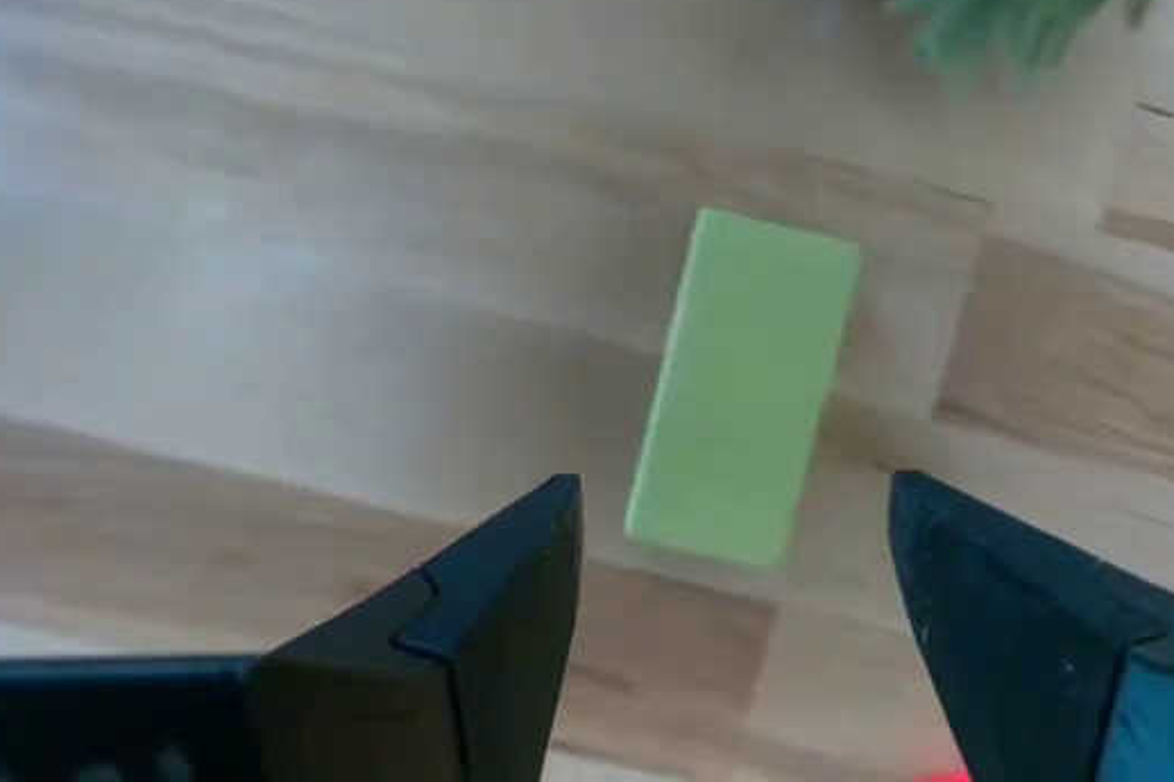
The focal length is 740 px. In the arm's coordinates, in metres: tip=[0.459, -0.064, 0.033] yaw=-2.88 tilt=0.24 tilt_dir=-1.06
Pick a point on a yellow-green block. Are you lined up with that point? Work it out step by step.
Yellow-green block: at (767, 286)
Where the gripper would land: (741, 461)
Error right in the image ≈ 0.004 m
Error up in the image ≈ 0.031 m
Image right, in the arm's axes = (cos(yaw), sin(yaw)) = (cos(-2.88), sin(-2.88)) = (-0.966, -0.259)
Image up, in the arm's axes = (-sin(yaw), cos(yaw)) = (0.259, -0.966)
Move = error right · image right + error up · image up = 0.004 · (-0.966, -0.259) + 0.031 · (0.259, -0.966) = (0.004, -0.031) m
New position = tip + move = (0.459, -0.064) + (0.004, -0.031) = (0.463, -0.095) m
Length of the move = √(0.004² + (-0.031)²) = 0.031 m
Lined up (within 0.02 m)? 0.031 ≥ 0.02, so no
